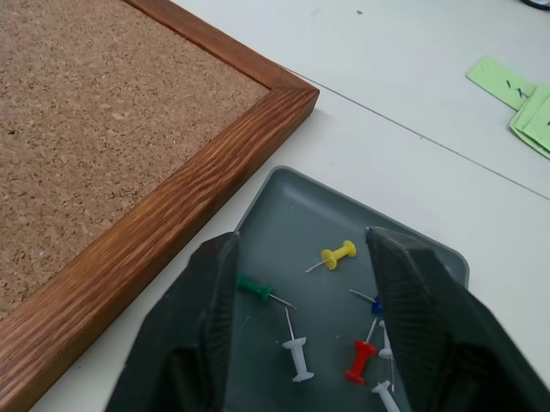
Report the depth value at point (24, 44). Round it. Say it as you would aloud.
fourteen centimetres
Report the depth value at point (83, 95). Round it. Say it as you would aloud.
fourteen centimetres
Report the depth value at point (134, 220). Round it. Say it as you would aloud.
eleven centimetres
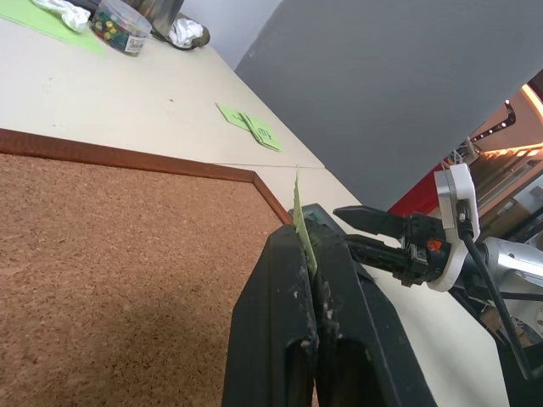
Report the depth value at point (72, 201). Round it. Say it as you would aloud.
seventeen centimetres
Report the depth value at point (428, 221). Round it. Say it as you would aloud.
thirty centimetres
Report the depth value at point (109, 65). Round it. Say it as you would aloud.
thirty-five centimetres
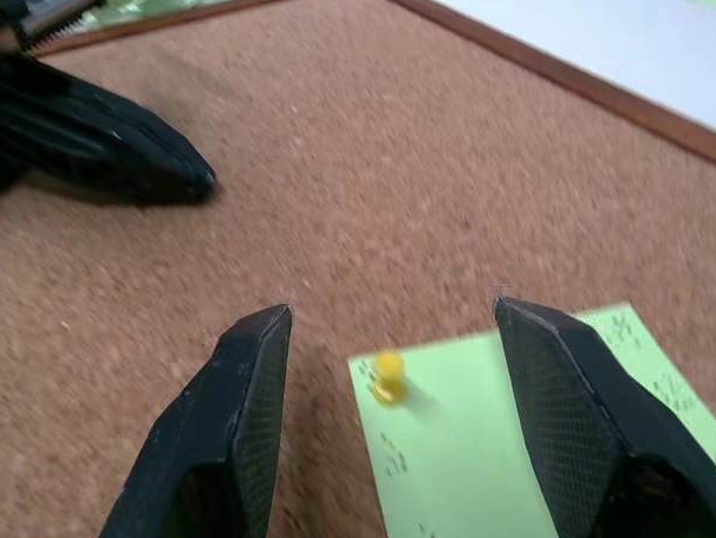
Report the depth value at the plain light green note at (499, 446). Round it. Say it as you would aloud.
ten centimetres
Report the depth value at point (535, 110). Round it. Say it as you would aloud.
nineteen centimetres
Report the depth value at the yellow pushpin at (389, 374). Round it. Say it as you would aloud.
ten centimetres
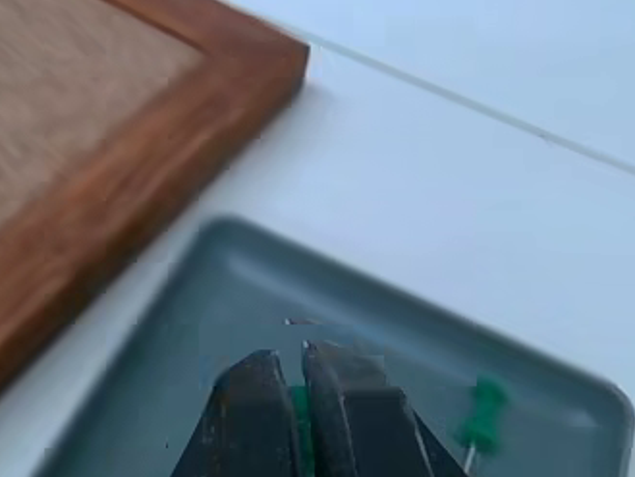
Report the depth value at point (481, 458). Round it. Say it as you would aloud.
fourteen centimetres
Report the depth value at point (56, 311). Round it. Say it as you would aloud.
thirteen centimetres
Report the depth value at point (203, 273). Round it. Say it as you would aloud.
fifteen centimetres
